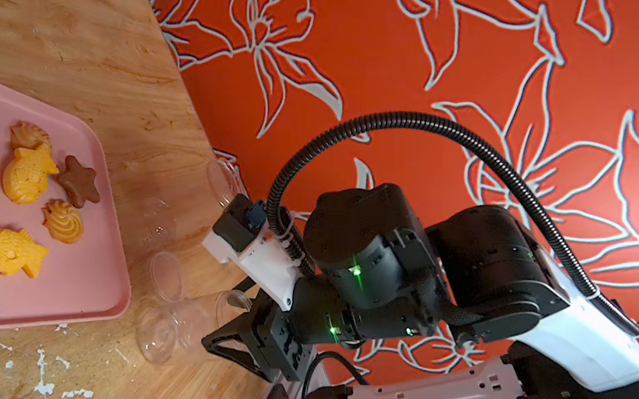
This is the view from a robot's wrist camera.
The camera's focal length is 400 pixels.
What's the camera's distance to the spot at [603, 305]? (in cm) Number only.

37.0

the depth at the spot at [573, 41]? (in cm) Number only.

69.9

What's the distance from my viewpoint to the spot at [355, 97]? (in cm) Number only.

77.5

